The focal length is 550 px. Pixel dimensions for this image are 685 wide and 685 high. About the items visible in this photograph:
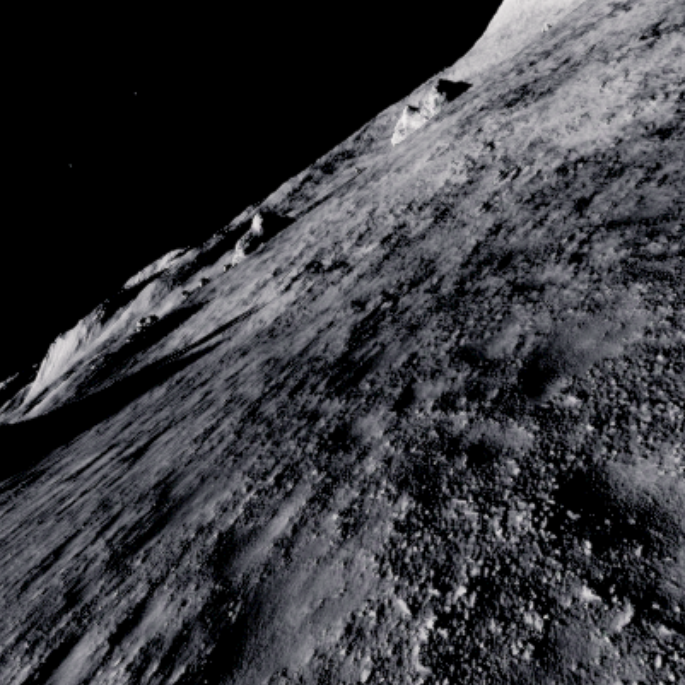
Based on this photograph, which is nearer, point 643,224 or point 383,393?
point 383,393

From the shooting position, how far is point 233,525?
681 cm

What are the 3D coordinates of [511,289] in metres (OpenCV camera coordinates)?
(2.96, -0.93, 9.56)

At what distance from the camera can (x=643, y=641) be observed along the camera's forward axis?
9.27 feet

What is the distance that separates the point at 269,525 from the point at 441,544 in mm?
2561

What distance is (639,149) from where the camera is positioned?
13.6 m

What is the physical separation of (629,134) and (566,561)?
1559 cm

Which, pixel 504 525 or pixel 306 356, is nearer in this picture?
pixel 504 525

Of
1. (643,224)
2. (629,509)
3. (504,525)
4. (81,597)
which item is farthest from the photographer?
(643,224)

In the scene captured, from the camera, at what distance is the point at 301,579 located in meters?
4.96

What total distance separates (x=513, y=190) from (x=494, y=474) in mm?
15522

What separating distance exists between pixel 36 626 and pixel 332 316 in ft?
37.4

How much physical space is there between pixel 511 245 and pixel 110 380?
151 ft

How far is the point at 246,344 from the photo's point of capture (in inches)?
866

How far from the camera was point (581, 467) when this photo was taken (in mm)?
4304

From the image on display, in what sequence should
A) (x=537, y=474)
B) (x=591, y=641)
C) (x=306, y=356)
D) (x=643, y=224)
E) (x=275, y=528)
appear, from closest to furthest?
(x=591, y=641) → (x=537, y=474) → (x=275, y=528) → (x=643, y=224) → (x=306, y=356)

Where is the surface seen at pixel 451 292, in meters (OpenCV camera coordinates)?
(2.32, -1.06, 11.59)

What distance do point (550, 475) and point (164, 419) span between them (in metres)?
13.8

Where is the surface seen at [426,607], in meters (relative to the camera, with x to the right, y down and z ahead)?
(0.58, 1.84, 3.84)

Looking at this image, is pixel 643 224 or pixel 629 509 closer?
pixel 629 509

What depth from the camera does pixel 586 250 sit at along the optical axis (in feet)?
30.2

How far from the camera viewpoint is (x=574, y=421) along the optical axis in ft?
16.2

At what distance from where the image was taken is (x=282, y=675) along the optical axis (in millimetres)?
3990
